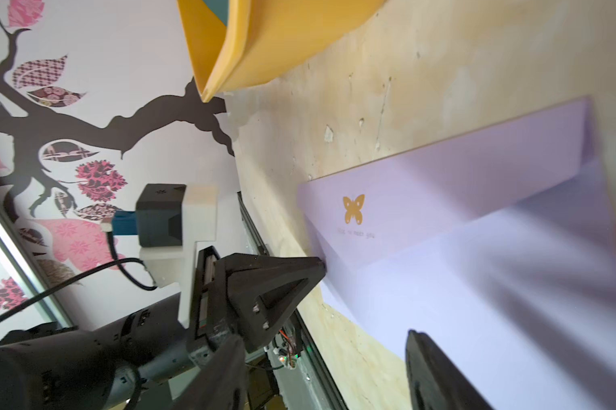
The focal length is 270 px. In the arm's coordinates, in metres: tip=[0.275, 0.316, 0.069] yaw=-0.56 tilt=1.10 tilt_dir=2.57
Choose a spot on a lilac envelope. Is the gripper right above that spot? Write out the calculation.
Lilac envelope: at (477, 256)
Spot straight below the gripper: (443, 291)
Gap right in the picture ≈ 0.011 m
Gap up in the picture ≈ 0.024 m
Picture right, in the arm's axes = (cos(yaw), sin(yaw)) = (cos(-0.56), sin(-0.56)) = (0.847, -0.531)
Picture up, in the arm's axes = (-sin(yaw), cos(yaw)) = (0.531, 0.847)
Move = gap right · picture right + gap up · picture up = 0.011 · (0.847, -0.531) + 0.024 · (0.531, 0.847) = (0.022, 0.014) m
Goal = tip + move = (0.275, 0.316) + (0.022, 0.014) = (0.297, 0.330) m
Length of the move = √(0.022² + 0.014²) = 0.026 m
Lined up (within 0.02 m)? 0.026 ≥ 0.02, so no
